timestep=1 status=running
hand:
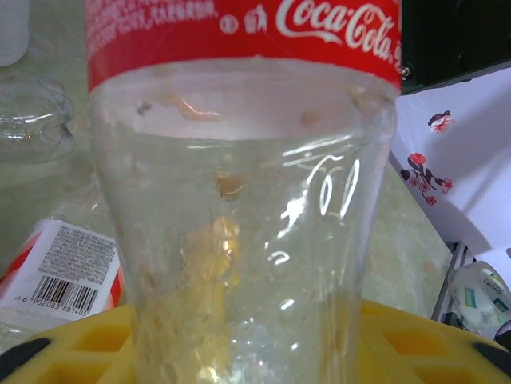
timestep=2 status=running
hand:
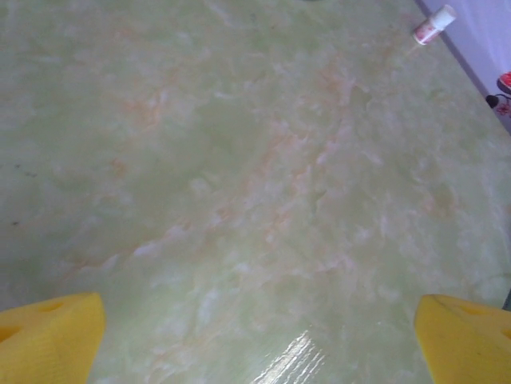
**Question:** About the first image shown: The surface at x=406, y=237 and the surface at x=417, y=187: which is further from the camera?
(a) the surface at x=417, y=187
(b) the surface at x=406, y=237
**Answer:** a

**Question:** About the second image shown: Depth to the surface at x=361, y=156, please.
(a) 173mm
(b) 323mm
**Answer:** b

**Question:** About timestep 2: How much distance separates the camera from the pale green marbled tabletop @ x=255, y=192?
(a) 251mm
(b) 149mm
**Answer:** a

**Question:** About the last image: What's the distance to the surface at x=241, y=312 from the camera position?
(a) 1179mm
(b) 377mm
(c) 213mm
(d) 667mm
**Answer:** c

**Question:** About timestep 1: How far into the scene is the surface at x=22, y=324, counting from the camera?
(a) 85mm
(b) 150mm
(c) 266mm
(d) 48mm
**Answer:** b

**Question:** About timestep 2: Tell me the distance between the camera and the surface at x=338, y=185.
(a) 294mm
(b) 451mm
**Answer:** a

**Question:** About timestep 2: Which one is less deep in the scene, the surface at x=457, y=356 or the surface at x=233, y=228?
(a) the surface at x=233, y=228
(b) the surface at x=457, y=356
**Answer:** b

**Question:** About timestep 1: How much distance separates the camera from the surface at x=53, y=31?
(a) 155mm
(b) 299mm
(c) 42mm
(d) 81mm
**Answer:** b

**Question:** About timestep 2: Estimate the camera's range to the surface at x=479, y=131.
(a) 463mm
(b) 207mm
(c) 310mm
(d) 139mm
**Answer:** a

